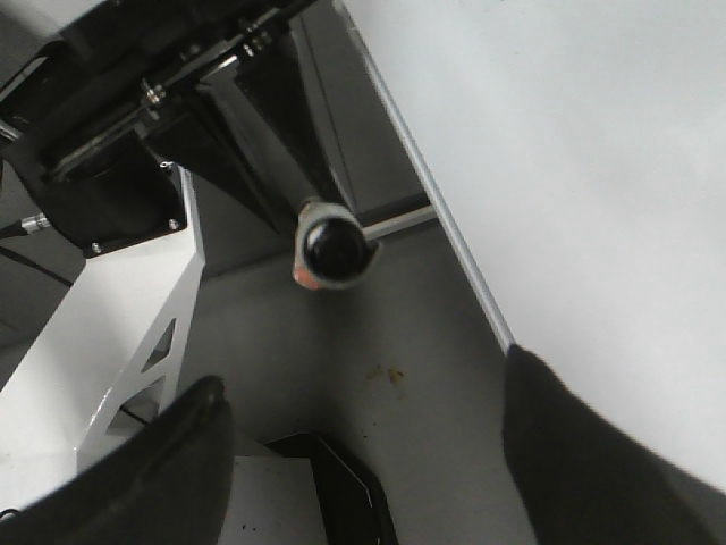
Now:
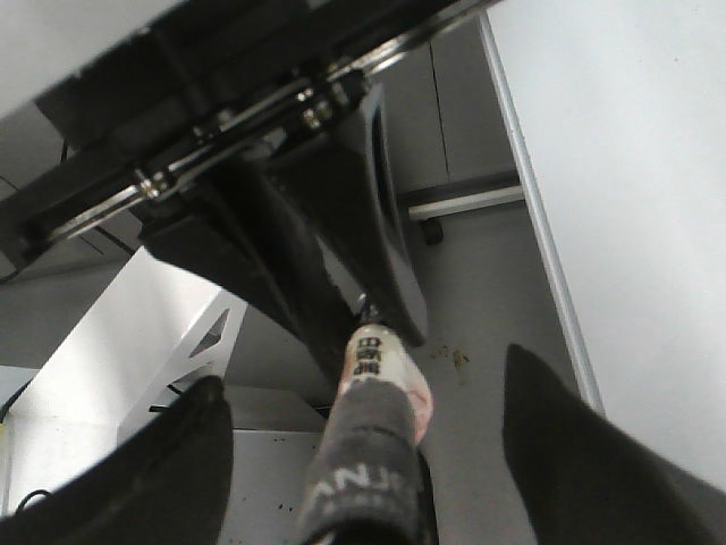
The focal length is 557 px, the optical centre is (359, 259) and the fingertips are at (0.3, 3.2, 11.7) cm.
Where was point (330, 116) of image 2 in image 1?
[270, 41]
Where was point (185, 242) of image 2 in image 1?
[185, 138]
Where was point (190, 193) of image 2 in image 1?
[178, 101]
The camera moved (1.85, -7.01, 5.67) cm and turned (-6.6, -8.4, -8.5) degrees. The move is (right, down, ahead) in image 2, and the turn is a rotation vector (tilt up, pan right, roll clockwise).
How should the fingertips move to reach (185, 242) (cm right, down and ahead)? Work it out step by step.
In image 1: (185, 138)
Lens distortion: small
Corrected for the turn = (185, 138) rotated by (6.6, 8.4, 8.5) degrees = (291, 55)
Disparity in y = 55 - 242 = -187 px
Pixels from centre = 55 - 259 = -204 px
Depth = (focal length * move down - pixels from centre * move ahead) / disparity = (557 * (-7.01) - (-204) * 5.67) / (-187) = (-3904.57 - (-1156.68)) / (-187) = -2747.89 / (-187) = 14.7 cm
Right of the camera = (x - centre x) * depth / focal length = (185 - 359) * 14.7 / 557 = -4.6 cm
Down from the camera = (y - centre y) * depth / focal length = (242 - 259) * 14.7 / 557 = -0.4 cm
From the fingertips = (right, down, depth) - fingertips = (-4.6, -0.4, 14.7) - (0.3, 3.2, 11.7) = (-4.9, -3.6, 3.0) cm
Between the fingers? no
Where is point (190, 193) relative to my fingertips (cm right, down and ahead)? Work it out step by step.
In image 1: (178, 101)
Lens distortion: small
Corrected for the turn = (178, 101) rotated by (6.6, 8.4, 8.5) degrees = (289, 16)
Disparity in y = 16 - 193 = -177 px
Pixels from centre = 16 - 259 = -243 px
Depth = (focal length * move down - pixels from centre * move ahead) / disparity = (557 * (-7.01) - (-243) * 5.67) / (-177) = (-3904.57 - (-1377.81)) / (-177) = -2526.76 / (-177) = 14.3 cm
Right of the camera = (x - centre x) * depth / focal length = (190 - 359) * 14.3 / 557 = -4.3 cm
Down from the camera = (y - centre y) * depth / focal length = (193 - 259) * 14.3 / 557 = -1.7 cm
From the fingertips = (right, down, depth) - fingertips = (-4.3, -1.7, 14.3) - (0.3, 3.2, 11.7) = (-4.6, -4.9, 2.6) cm
Between the fingers? no
